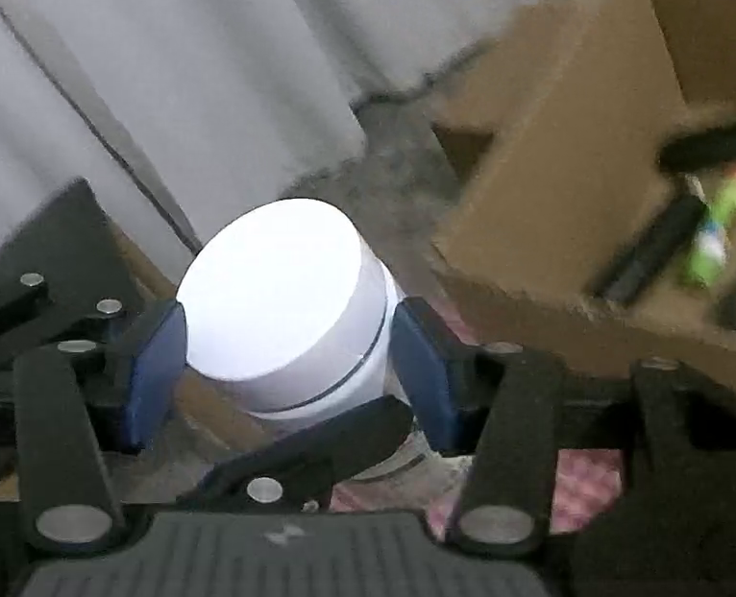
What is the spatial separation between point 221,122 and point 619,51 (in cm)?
99.8

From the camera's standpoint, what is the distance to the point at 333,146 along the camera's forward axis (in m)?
1.351

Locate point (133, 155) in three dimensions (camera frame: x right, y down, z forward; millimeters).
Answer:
(-384, -229, 1111)

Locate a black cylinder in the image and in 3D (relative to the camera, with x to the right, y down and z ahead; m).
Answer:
[650, 247], at (0.131, -0.019, 0.315)

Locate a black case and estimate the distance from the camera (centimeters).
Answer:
[712,146], 34.3 centimeters

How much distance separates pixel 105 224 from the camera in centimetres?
80.4

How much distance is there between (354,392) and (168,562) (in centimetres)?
8.1

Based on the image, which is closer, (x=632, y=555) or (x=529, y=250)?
(x=632, y=555)

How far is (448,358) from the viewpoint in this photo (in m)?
0.104

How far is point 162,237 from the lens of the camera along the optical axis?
118.7 centimetres

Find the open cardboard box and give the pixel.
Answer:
(563, 155)

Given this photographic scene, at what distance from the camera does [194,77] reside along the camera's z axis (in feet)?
3.809

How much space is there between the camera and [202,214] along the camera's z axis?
1.230m

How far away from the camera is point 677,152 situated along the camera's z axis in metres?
0.355

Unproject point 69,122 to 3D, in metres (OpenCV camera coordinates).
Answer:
(-0.469, -0.267, 1.032)

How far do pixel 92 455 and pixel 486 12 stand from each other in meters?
1.509

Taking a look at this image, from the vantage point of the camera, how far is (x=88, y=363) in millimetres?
96

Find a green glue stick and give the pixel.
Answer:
(717, 223)

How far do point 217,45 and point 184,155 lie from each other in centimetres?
20.6

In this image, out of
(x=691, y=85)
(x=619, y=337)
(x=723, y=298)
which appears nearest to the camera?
(x=619, y=337)

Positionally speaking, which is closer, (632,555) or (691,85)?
(632,555)
